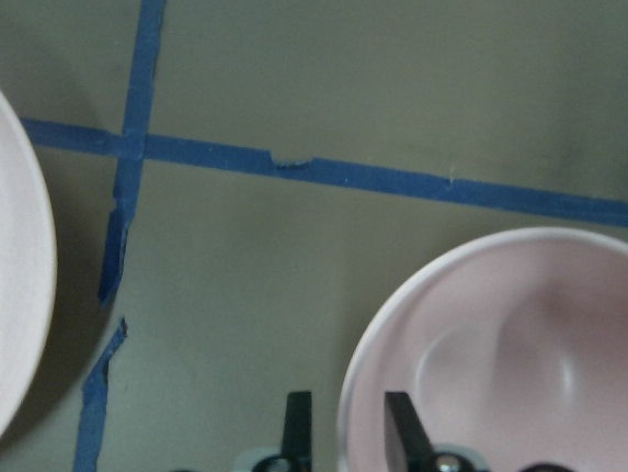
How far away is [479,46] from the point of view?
0.660 feet

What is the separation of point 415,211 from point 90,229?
128mm

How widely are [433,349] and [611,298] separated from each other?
68 mm

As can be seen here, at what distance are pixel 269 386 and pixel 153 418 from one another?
0.047 m

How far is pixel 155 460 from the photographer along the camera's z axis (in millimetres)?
199

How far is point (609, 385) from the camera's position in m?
0.200

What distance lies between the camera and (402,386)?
0.655 feet

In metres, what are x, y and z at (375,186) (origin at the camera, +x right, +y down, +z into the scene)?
(0.024, -0.020, 0.200)

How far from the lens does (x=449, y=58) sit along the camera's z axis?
0.201 m

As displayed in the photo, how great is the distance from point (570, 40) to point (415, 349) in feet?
0.448

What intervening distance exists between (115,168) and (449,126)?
0.132 meters

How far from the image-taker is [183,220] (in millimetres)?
199

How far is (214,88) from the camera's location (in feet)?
0.654

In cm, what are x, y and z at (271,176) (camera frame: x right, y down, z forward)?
(-1.7, -2.3, 20.0)

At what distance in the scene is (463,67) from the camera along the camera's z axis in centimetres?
20.1

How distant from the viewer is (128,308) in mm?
199

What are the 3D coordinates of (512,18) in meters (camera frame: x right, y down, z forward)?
(0.078, -0.086, 0.201)

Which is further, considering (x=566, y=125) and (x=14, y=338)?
(x=566, y=125)

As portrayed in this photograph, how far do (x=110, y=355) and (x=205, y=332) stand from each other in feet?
0.126

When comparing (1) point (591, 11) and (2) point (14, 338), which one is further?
(1) point (591, 11)
